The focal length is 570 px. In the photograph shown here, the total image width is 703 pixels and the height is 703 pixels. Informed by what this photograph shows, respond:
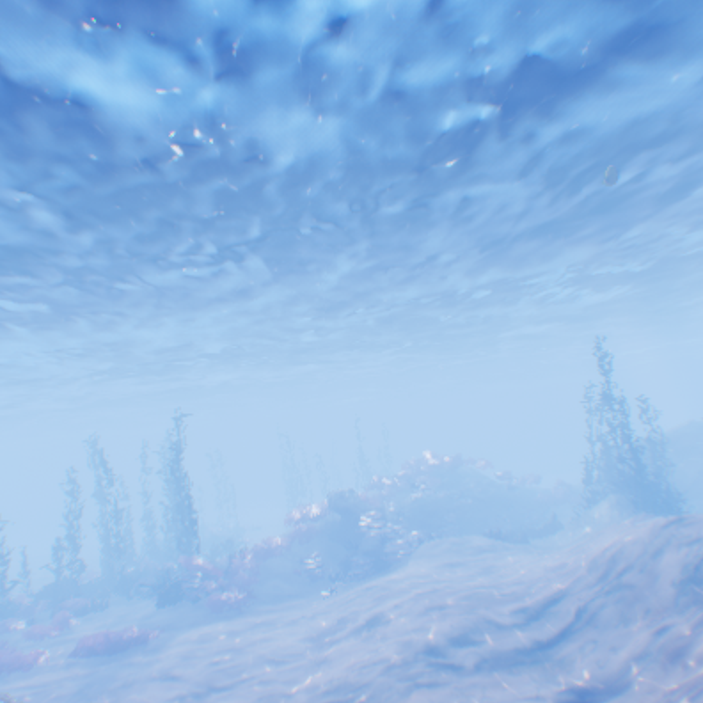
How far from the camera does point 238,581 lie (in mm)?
22925

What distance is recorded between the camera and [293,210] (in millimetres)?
16953

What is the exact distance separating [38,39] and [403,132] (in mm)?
7655

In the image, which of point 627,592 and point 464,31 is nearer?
point 464,31

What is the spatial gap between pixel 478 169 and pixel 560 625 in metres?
11.7

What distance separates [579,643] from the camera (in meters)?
11.6

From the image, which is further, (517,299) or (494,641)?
(517,299)

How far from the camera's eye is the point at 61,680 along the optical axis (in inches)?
621

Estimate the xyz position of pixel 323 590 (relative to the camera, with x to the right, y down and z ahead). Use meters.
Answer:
(-1.12, 9.47, 21.90)

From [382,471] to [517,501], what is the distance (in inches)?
898

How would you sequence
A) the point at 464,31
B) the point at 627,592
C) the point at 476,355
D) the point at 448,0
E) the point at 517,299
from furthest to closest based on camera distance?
the point at 476,355
the point at 517,299
the point at 627,592
the point at 464,31
the point at 448,0

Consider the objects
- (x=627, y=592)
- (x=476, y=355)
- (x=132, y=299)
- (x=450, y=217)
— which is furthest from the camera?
(x=476, y=355)

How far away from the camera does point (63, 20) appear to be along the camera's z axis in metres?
8.99

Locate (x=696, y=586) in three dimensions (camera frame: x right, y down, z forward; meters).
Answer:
(6.41, 4.41, 10.60)

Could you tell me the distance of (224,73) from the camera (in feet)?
35.3

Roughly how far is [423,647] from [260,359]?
29.4m

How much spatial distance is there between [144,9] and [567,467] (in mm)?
69002

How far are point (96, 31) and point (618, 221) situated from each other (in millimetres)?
19048

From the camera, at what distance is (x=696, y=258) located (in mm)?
29331

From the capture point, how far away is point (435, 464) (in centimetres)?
3515

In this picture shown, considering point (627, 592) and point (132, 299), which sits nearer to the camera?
point (627, 592)

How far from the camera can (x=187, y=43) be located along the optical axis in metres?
9.87

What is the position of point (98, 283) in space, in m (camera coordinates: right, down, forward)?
(-9.26, -2.44, 20.55)
